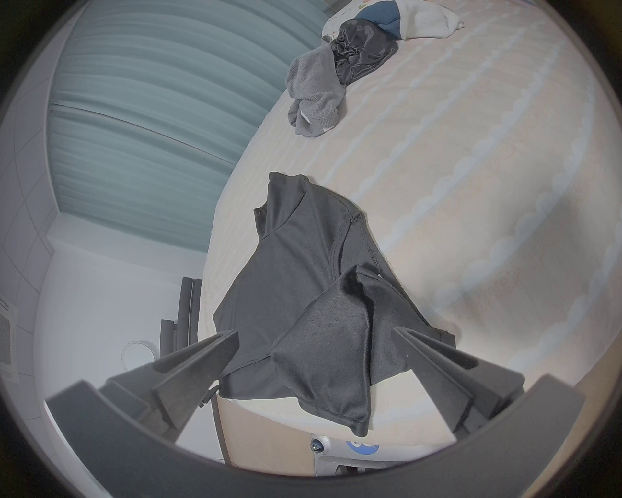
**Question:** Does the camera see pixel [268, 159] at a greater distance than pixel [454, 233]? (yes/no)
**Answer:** yes

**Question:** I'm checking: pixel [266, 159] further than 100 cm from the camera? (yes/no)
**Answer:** no

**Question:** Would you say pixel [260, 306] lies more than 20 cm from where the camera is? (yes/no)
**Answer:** yes

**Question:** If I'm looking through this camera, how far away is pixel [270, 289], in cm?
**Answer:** 30.6

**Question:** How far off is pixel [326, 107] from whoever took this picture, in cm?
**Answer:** 25.2

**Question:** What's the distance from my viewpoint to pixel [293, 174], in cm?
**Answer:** 35.1

